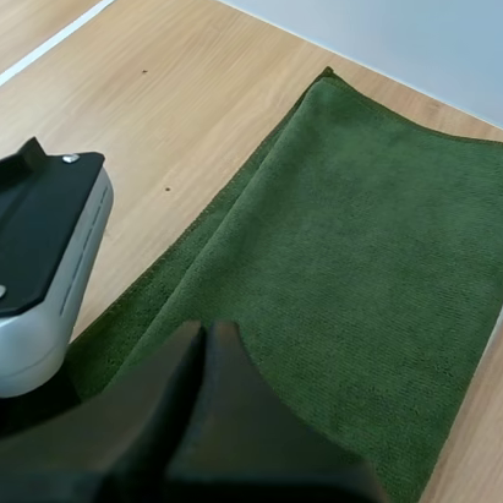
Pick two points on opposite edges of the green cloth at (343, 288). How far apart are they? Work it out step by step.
Actual size: about 20.2 cm
Edges: (191, 226), (483, 346)
Size in the image = sqrt((483 - 191)^2 + (346 - 226)^2) = 316 px
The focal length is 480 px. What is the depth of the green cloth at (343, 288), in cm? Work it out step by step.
Distance = focal length * actual size / size in the image = 480 * 20.2 / 316 = 30.7 cm
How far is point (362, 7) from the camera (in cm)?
37.5
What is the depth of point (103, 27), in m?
0.457
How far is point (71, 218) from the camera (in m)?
0.171
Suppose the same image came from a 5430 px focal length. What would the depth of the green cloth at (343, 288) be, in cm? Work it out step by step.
Distance = focal length * actual size / size in the image = 5430 * 20.2 / 316 = 347.1 cm
